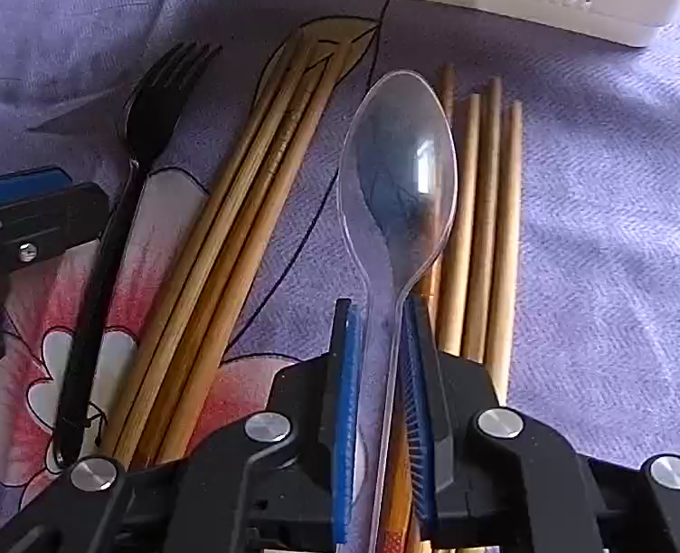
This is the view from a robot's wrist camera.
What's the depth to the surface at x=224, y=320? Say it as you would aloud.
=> Seventeen centimetres
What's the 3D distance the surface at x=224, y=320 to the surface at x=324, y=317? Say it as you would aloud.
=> Three centimetres
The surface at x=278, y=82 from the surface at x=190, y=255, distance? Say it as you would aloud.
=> Seven centimetres
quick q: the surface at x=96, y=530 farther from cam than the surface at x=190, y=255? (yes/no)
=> No
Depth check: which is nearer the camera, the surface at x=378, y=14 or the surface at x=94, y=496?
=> The surface at x=94, y=496
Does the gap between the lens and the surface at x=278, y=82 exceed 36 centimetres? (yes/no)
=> No
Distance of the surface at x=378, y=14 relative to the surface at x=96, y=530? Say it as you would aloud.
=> Eighteen centimetres
